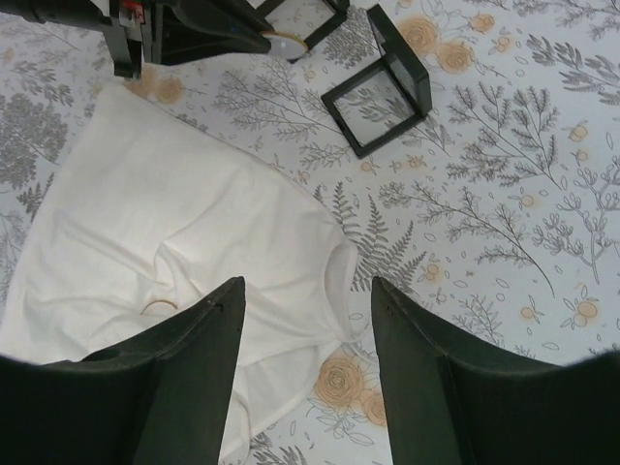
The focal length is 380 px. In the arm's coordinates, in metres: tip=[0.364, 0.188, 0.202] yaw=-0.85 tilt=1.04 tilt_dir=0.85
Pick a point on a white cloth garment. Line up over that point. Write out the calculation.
White cloth garment: pixel (156, 212)
Going straight down, the gripper lands at: (357, 292)
Offset right in the image ≈ -0.199 m
Offset up in the image ≈ 0.079 m
Image right, in the arm's axes = (cos(yaw), sin(yaw)) = (cos(-0.85), sin(-0.85)) = (0.660, -0.751)
Image up, in the arm's axes = (-sin(yaw), cos(yaw)) = (0.751, 0.660)
Move = offset right · image right + offset up · image up = -0.199 · (0.660, -0.751) + 0.079 · (0.751, 0.660) = (-0.072, 0.202) m
Goal = tip + move = (0.364, 0.188) + (-0.072, 0.202) = (0.292, 0.390) m
Length of the move = √((-0.072)² + 0.202²) = 0.214 m
Lined up already (within 0.02 m)? 0.214 ≥ 0.02, so no
